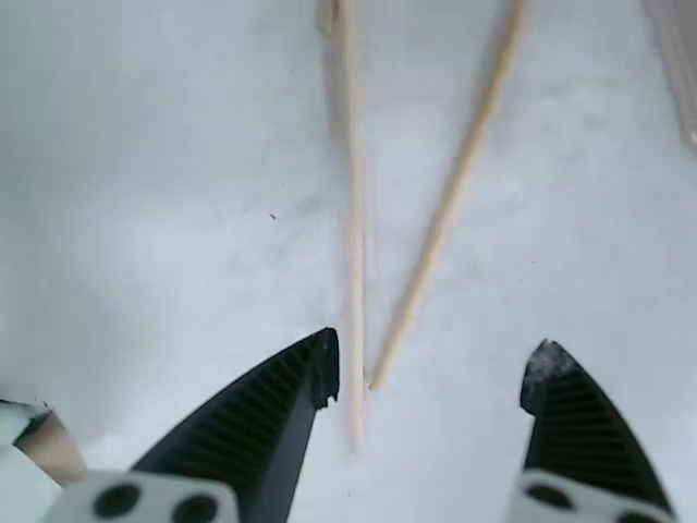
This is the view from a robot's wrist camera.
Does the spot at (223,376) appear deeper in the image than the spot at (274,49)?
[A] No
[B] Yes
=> B
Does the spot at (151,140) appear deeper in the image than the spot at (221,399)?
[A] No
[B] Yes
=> B
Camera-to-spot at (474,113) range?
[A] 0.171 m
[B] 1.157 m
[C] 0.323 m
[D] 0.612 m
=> A
